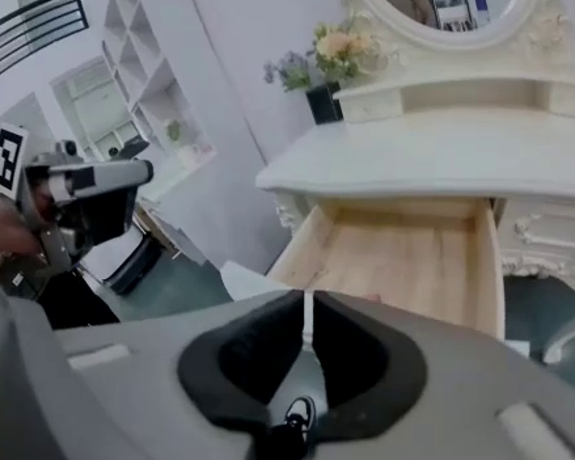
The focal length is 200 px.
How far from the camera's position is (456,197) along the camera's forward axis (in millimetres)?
221

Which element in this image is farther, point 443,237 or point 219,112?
point 219,112

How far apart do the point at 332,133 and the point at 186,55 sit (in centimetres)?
81.7

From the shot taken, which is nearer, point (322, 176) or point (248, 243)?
point (322, 176)

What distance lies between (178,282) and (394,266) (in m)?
1.75

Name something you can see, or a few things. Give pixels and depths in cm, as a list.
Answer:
- drawer (405, 252): 33.6 cm
- counter (477, 174): 19.8 cm

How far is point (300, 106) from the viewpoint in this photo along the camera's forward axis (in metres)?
0.71

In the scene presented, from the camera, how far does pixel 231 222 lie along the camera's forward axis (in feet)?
3.51

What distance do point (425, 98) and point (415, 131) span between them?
161 millimetres

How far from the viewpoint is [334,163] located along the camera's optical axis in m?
0.38

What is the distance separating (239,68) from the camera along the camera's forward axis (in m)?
0.72

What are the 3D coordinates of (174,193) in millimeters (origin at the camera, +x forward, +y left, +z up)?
(810, 507, 148)

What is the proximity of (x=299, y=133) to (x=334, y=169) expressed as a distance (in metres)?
0.57

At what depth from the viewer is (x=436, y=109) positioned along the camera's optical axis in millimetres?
364

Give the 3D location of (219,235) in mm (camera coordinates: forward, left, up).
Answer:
(1033, 362, -34)

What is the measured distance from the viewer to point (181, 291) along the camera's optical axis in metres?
1.51

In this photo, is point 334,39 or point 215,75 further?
point 215,75

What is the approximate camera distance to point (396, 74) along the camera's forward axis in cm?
39.7
